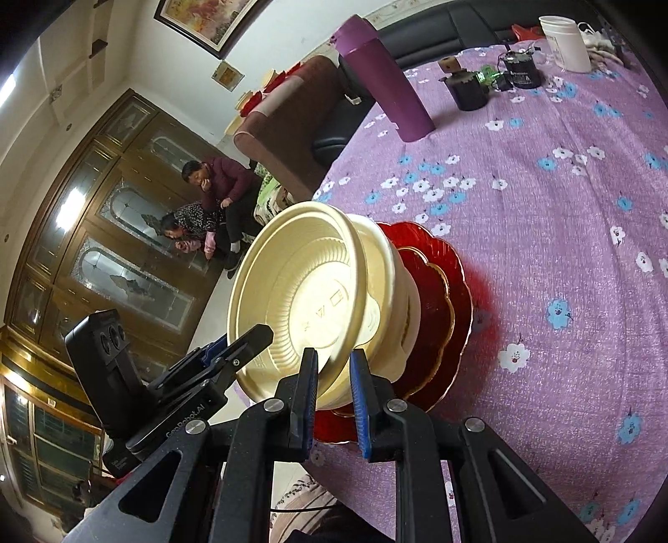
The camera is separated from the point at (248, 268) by 8.8in.
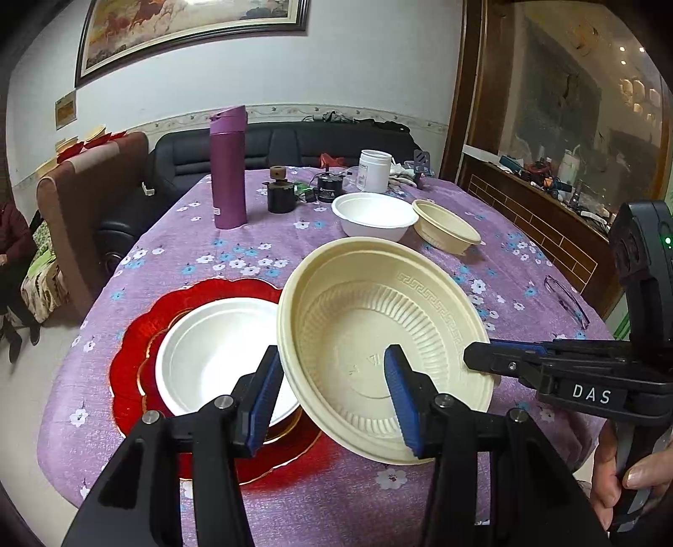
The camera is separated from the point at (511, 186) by 40.8in.
